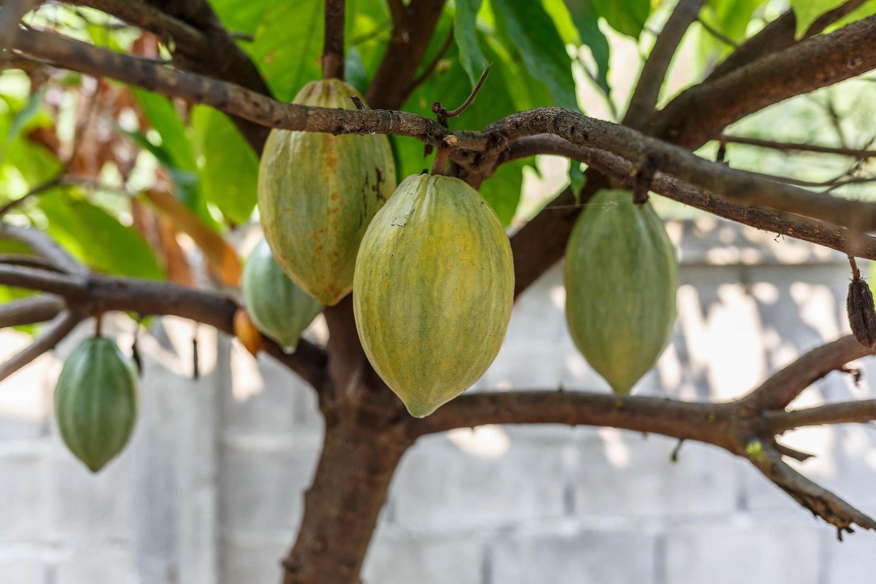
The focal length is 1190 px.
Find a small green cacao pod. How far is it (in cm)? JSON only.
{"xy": [434, 290], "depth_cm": 80.5}
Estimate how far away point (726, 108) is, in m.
1.05
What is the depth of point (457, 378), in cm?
82.8
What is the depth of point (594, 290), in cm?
105.6
